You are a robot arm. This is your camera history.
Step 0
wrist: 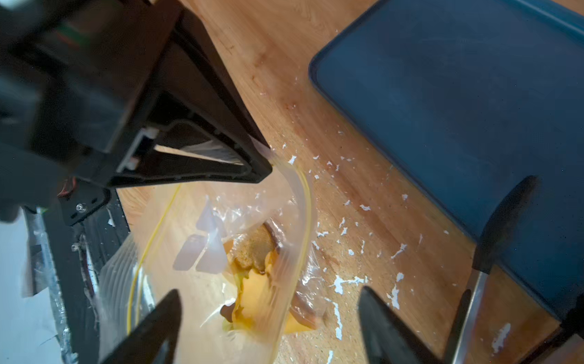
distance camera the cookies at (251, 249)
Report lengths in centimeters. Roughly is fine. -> Roughly 27cm.
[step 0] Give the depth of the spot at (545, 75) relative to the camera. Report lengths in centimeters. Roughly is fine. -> Estimated at 29cm.
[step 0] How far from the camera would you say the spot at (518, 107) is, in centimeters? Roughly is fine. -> It's about 28cm away.
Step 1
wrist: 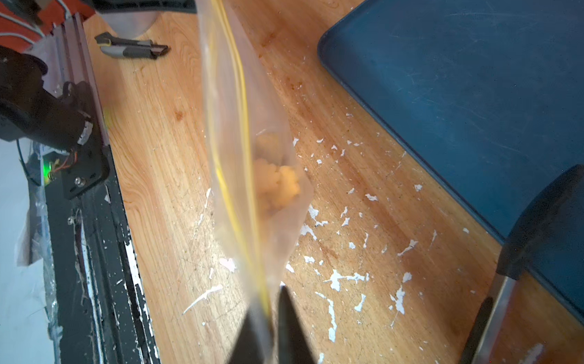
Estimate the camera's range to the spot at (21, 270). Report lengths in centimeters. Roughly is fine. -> Depth: 29cm.
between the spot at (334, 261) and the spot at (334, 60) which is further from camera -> The farther one is the spot at (334, 60).
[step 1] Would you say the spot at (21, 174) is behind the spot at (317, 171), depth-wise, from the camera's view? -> yes
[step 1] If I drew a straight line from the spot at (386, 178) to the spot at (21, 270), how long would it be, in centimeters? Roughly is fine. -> 49cm or so.
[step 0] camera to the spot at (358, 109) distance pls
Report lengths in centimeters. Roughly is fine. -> About 31cm from the camera.
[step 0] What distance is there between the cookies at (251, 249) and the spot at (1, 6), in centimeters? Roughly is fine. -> approx 25cm
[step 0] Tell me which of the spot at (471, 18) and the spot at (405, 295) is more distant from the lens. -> That's the spot at (471, 18).
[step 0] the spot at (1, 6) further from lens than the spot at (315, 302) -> no
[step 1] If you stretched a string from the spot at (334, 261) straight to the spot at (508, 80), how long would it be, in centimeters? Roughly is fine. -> It comes to 25cm.
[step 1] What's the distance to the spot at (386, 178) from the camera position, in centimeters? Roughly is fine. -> It's roughly 25cm from the lens.
